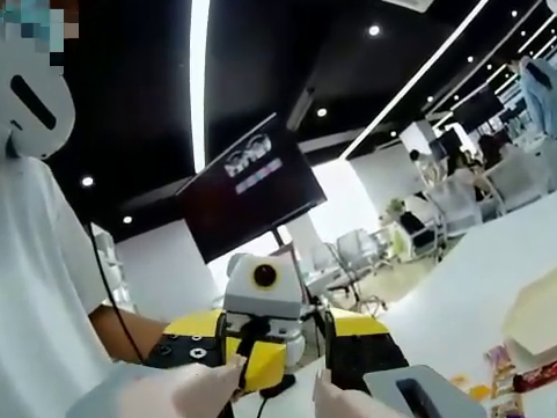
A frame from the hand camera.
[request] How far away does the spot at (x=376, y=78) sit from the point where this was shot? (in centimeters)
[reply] 335.2 cm.
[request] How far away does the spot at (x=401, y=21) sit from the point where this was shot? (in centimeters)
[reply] 216.6 cm.
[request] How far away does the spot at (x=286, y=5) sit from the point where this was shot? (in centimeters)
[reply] 168.2 cm.
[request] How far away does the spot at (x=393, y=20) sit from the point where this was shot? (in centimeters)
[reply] 213.8 cm.
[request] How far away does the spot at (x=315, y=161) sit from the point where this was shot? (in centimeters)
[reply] 541.4 cm.
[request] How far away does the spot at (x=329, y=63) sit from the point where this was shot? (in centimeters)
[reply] 272.6 cm.
